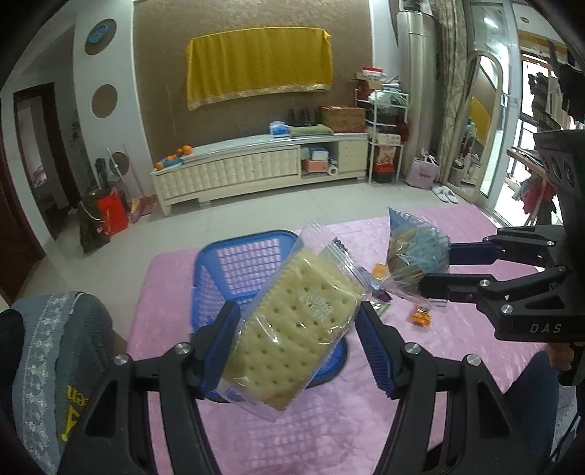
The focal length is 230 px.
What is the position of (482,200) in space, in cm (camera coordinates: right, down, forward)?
(169.5, -40.8, 148.5)

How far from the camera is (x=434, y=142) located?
164.6cm

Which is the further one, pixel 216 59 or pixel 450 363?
pixel 216 59

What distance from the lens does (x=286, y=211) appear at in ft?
4.92

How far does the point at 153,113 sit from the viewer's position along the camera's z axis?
4.360ft

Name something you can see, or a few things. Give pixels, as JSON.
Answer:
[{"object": "clear-wrapped cracker pack", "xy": [293, 329]}]

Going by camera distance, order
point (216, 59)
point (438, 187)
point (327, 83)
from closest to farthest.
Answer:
1. point (216, 59)
2. point (327, 83)
3. point (438, 187)

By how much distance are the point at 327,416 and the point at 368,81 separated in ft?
6.65

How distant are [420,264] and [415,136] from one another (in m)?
1.96

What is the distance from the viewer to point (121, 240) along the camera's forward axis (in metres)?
1.35

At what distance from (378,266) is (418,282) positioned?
359 mm

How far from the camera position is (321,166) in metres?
1.68

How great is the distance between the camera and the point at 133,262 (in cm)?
116.7

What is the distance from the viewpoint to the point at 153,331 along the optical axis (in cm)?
36.0

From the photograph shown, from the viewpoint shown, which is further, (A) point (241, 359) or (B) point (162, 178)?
(B) point (162, 178)

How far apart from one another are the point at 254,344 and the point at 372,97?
1828 millimetres

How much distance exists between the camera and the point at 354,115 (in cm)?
150.7

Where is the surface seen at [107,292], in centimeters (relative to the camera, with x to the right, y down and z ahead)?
(-113.4, 28.9, 96.4)
